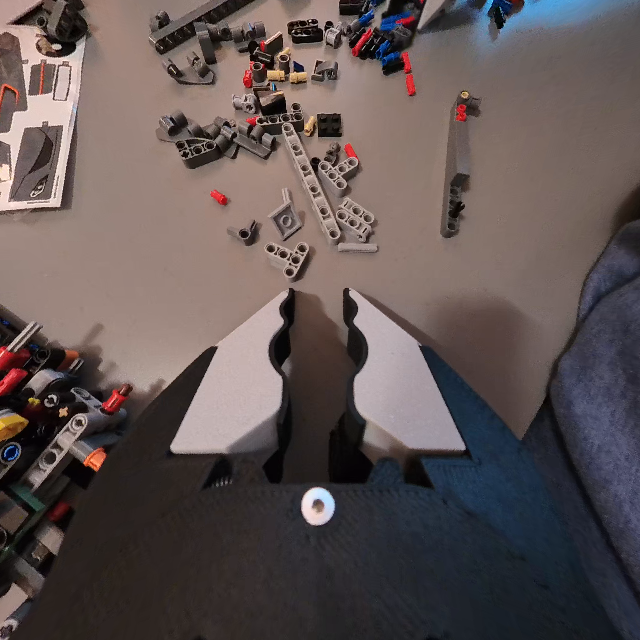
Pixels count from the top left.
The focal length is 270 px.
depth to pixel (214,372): 0.083 m
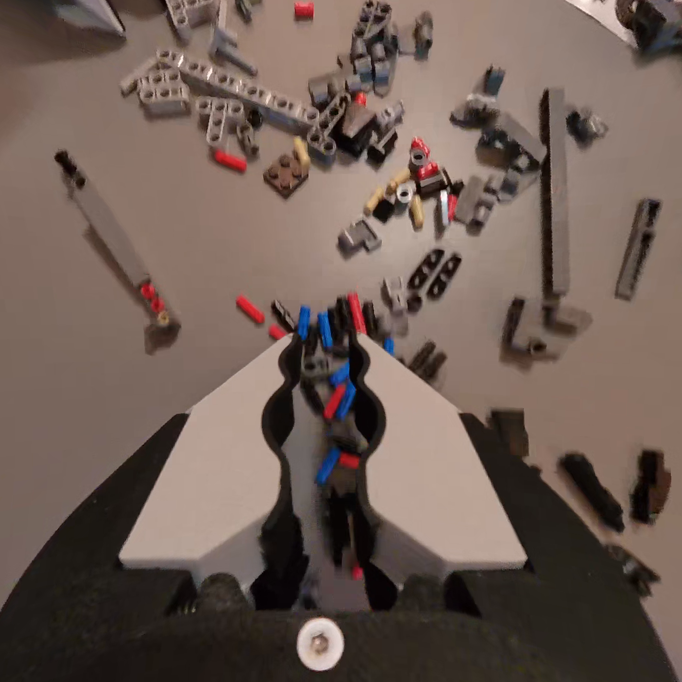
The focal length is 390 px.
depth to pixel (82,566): 0.057 m
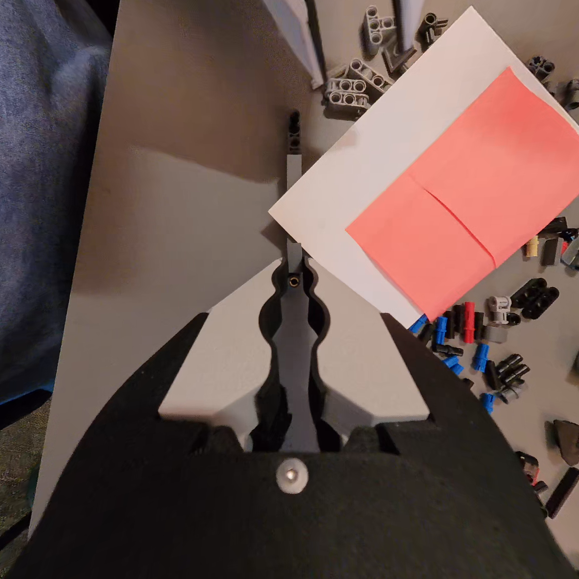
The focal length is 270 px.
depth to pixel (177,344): 0.082 m
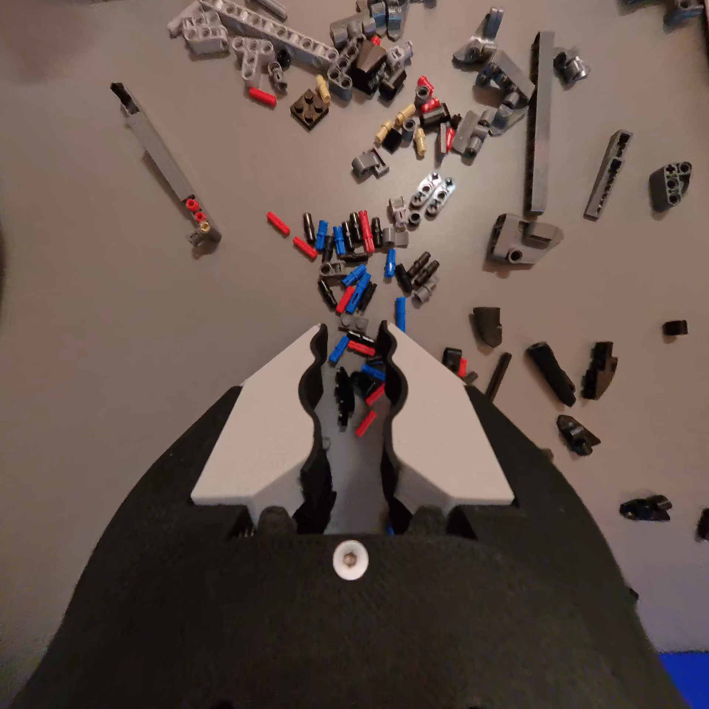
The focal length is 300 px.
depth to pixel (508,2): 0.172 m
